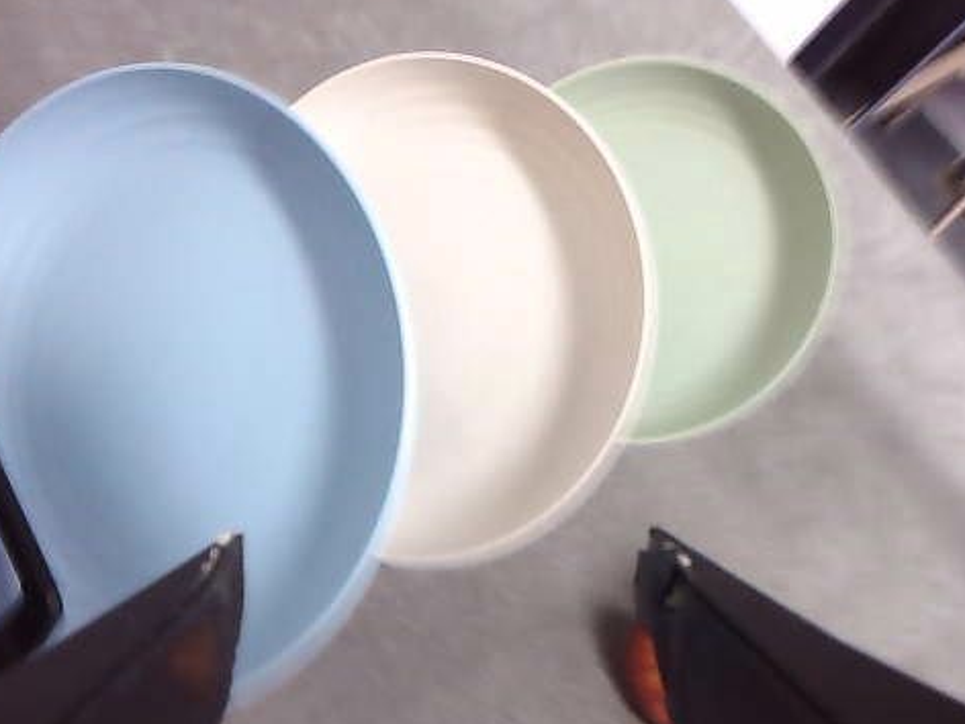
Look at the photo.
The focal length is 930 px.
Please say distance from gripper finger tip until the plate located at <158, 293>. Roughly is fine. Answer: 22 cm
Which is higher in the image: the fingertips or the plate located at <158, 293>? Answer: the plate located at <158, 293>
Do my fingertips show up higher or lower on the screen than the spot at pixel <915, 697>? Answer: higher
